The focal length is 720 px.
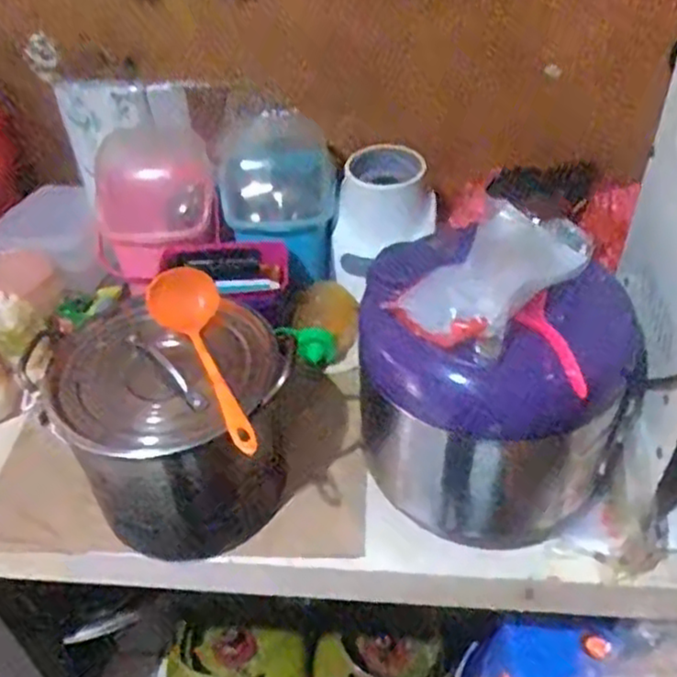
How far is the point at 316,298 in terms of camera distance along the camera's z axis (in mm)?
1037

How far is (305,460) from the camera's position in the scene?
913 mm

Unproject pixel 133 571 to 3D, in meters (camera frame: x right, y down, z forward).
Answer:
(-0.241, 0.274, 0.850)

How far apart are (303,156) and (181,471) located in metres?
0.51

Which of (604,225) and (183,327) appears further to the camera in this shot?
(604,225)

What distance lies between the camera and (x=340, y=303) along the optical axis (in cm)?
103.9

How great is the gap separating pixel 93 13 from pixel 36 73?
11.8 centimetres

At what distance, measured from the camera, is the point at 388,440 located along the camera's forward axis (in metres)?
0.77

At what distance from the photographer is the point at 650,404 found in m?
0.70

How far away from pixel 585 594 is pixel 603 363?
26.0 cm

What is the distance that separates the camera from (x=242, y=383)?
0.73 metres

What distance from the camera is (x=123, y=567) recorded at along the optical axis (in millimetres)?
847

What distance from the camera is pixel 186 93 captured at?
1.02 meters

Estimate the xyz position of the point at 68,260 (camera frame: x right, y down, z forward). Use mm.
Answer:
(-408, -117, 1094)

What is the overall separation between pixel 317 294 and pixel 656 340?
482mm

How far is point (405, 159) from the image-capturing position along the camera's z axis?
101.2 cm

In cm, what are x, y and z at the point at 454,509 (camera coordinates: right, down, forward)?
(12.3, 18.2, 76.9)

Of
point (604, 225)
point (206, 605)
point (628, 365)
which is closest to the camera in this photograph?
point (628, 365)

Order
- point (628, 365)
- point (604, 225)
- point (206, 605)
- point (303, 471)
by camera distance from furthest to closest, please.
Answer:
point (206, 605) > point (604, 225) > point (303, 471) > point (628, 365)

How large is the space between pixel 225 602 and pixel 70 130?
0.81 m

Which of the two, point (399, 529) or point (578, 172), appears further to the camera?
point (578, 172)

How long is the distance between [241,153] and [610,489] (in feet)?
2.09

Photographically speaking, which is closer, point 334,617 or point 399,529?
point 399,529
